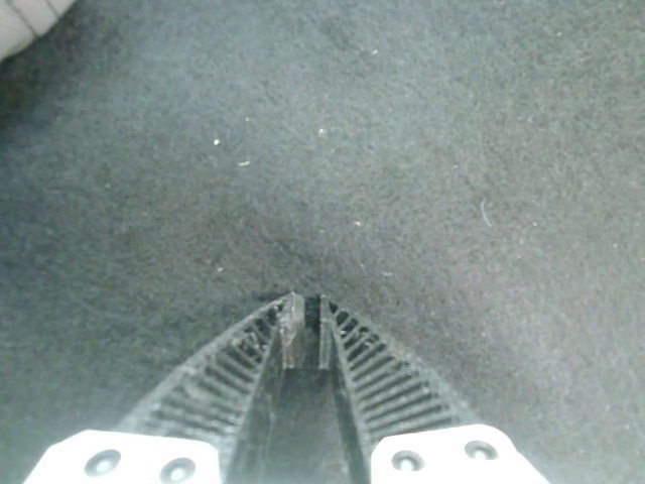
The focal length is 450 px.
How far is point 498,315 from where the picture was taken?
0.487 ft

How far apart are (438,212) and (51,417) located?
5.32 inches

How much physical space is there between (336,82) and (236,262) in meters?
0.069

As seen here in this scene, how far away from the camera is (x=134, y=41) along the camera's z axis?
0.491 feet

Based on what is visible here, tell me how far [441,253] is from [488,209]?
0.072ft

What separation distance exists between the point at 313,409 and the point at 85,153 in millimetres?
110

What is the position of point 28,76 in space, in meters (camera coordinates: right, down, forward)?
(-0.100, -0.054, 0.147)

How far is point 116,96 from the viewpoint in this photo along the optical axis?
5.90 inches

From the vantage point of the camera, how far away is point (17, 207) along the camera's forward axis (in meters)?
0.143

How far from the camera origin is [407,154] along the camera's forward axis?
0.153 m

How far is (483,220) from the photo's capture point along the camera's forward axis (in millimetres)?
152

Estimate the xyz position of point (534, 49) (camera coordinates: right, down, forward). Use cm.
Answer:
(6.8, -6.6, 15.6)

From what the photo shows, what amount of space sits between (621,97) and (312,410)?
5.74 inches

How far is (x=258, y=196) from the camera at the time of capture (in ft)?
0.497

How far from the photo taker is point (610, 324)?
0.492ft

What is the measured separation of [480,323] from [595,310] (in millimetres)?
38

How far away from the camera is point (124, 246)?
0.150 metres

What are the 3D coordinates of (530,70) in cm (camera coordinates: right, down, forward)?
(6.6, -5.9, 15.6)
